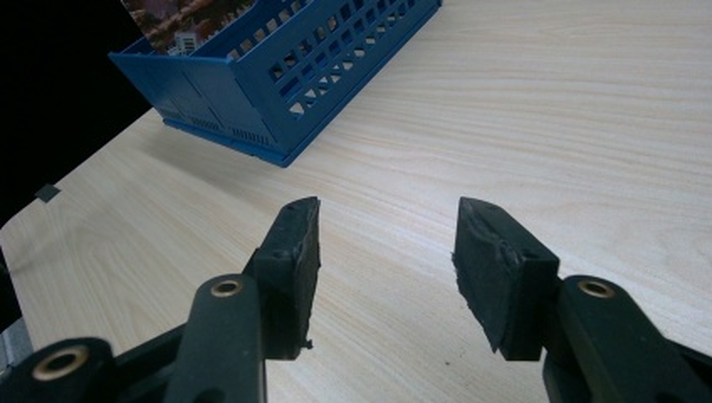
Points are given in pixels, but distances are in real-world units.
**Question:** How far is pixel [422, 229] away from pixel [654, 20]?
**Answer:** 23.6 cm or so.

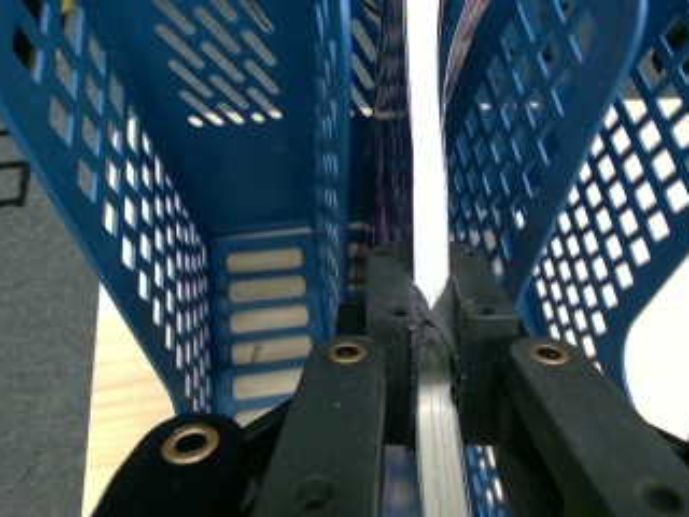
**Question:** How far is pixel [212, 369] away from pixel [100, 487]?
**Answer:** 10.0 cm or so.

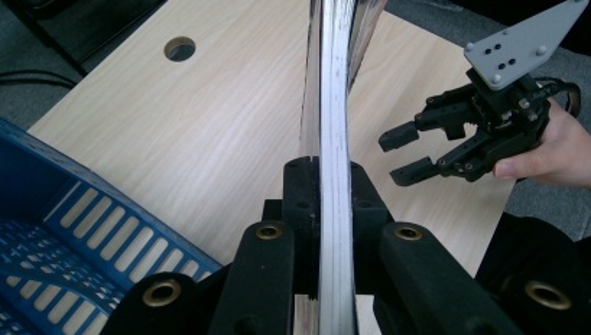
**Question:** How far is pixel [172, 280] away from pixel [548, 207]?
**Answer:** 138.0 cm or so.

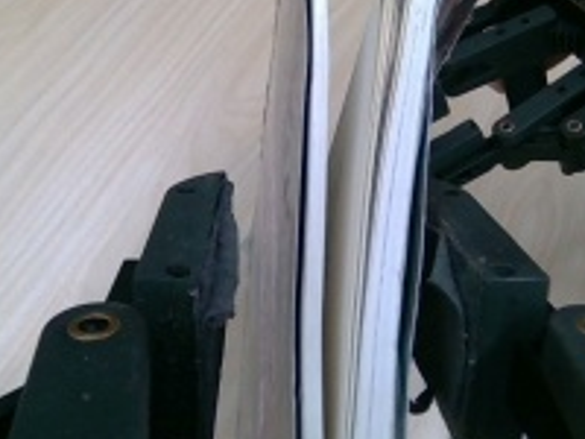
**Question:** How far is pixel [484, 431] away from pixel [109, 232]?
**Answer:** 30.5 cm or so.

